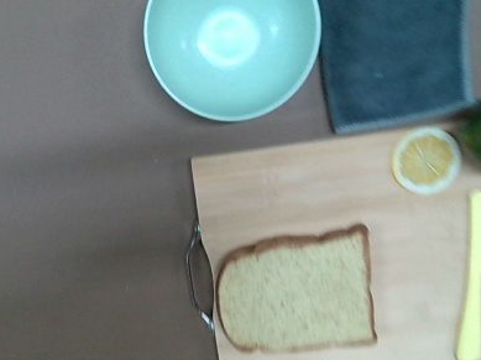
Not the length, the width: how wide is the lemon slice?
5.9 centimetres, roughly.

